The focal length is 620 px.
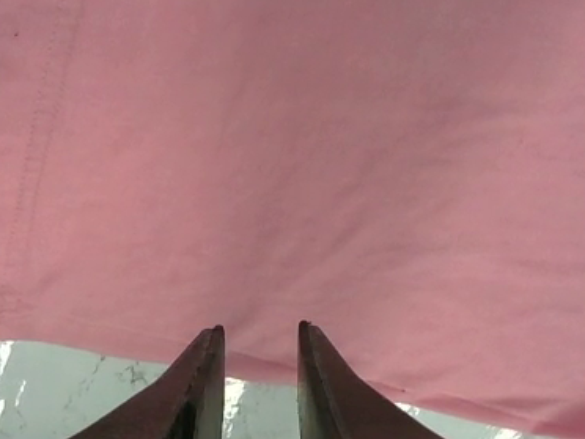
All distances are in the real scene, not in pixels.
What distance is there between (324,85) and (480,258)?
0.338 ft

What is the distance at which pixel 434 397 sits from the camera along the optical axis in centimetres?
30.1

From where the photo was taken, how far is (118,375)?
0.871 ft

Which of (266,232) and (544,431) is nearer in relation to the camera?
(266,232)

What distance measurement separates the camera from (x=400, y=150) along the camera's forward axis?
0.230 meters

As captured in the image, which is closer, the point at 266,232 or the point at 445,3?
the point at 445,3

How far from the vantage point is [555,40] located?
219mm

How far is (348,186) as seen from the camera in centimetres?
23.4

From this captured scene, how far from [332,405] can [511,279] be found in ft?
0.642

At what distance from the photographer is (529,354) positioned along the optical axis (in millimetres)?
295

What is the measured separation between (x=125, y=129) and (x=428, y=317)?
0.498 ft

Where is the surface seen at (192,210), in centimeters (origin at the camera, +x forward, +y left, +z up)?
(22.9, 3.7, 0.3)

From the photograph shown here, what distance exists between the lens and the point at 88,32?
0.637ft

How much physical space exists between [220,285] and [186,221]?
33mm

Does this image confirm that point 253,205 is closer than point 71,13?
No

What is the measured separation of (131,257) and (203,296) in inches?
1.34

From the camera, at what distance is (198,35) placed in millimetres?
200

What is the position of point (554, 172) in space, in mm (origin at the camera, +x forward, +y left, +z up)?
(245, -102, 18)

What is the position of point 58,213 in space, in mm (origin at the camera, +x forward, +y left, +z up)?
(222, 85, 2)

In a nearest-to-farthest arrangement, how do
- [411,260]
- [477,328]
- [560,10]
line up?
[560,10] < [411,260] < [477,328]

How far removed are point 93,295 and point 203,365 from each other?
0.142 meters

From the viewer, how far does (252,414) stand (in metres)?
0.289

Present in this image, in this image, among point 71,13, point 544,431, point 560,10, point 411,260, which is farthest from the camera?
point 544,431
